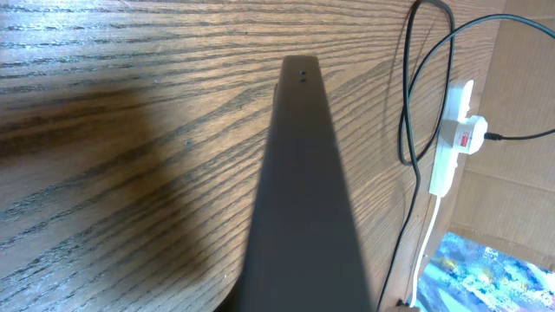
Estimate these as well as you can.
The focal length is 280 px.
> What's the depth of the spot at pixel (65, 197) in this frame, in cm? Roughly is fine. Leave out the unit.
10
> For my depth test, please say which of the red-marked switch located at (462, 138) and the dark slab located at (299, 191) is the farther object.
red-marked switch
> From where the camera sits, does the spot at pixel (437, 228) lie nearer than the spot at pixel (344, 139)? Answer yes or no.
No
> Which has the lower depth value, the spot at pixel (179, 286) or the spot at pixel (401, 38)?
spot at pixel (179, 286)
